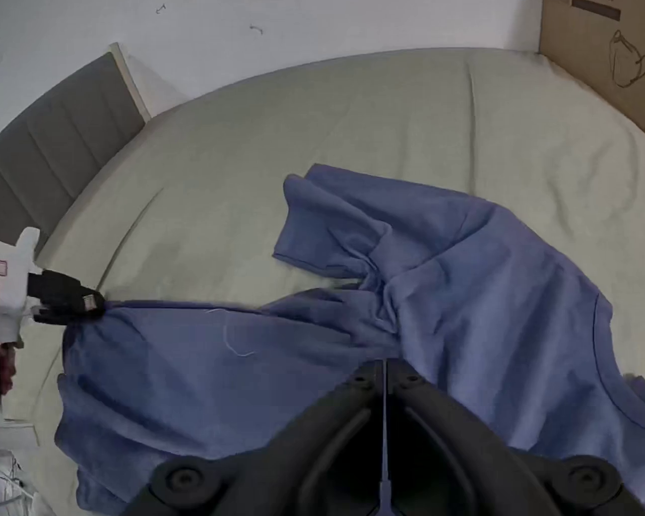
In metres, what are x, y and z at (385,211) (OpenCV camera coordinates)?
(0.055, -0.041, 0.246)

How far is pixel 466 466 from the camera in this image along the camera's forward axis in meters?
0.047

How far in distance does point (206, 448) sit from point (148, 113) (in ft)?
4.222

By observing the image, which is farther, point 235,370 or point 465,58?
point 465,58

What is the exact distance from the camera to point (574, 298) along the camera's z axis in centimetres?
15.4

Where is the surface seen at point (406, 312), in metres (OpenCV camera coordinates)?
(0.056, 0.037, 0.186)

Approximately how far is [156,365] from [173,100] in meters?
1.113

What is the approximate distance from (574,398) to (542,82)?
2.071ft

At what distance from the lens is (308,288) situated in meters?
0.241

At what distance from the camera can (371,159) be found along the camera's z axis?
1.092 feet

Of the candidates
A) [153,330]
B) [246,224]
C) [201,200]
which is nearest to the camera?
[153,330]

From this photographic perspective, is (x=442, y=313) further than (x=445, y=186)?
No

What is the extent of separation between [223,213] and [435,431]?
33.5 cm

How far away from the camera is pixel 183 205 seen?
0.389 meters

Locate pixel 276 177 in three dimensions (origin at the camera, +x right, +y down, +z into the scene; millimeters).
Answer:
(-61, -102, 361)

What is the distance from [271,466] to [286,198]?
10.79 inches

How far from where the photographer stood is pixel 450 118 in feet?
1.179

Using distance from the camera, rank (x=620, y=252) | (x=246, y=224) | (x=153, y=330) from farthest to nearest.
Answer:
(x=246, y=224), (x=153, y=330), (x=620, y=252)

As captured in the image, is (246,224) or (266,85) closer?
(246,224)

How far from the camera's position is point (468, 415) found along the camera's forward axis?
0.208ft

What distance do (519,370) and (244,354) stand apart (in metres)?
0.202

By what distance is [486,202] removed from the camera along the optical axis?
216 mm

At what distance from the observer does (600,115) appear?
0.294 m
